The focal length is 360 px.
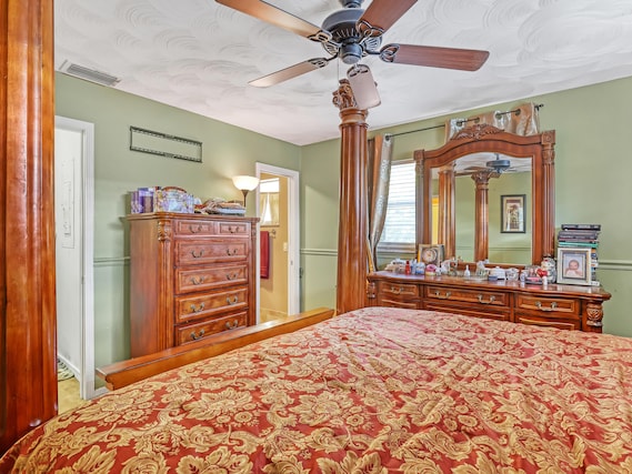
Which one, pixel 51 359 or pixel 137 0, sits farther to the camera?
pixel 137 0

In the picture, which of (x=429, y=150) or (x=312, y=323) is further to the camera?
(x=429, y=150)

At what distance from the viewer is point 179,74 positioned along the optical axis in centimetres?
269

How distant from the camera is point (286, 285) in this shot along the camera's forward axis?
15.9 ft

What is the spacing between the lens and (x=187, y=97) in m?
3.11

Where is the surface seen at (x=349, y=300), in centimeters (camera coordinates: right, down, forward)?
(27, 52, 296)

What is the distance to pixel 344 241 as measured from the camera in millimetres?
2990

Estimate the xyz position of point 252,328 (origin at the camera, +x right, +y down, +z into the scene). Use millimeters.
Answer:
(-368, 528, 2071)

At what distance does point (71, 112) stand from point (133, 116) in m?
0.48

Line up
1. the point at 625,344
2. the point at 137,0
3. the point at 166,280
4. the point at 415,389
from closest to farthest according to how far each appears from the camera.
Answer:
1. the point at 415,389
2. the point at 625,344
3. the point at 137,0
4. the point at 166,280

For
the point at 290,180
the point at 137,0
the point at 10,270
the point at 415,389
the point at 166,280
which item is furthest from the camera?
the point at 290,180

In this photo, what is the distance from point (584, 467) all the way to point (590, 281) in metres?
2.45

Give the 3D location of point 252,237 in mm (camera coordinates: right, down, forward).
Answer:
(-600, 0, 3374)

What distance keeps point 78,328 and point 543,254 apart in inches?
153

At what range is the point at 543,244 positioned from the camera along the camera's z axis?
2973 millimetres

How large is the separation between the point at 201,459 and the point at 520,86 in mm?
3333

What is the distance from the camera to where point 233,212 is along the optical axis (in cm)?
328

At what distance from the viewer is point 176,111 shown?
3.37 metres

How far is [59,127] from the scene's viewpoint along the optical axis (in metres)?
2.60

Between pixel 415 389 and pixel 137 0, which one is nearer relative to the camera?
pixel 415 389

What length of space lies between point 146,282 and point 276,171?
216cm

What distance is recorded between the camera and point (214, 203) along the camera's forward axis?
3173mm

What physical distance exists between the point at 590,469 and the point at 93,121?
3393mm
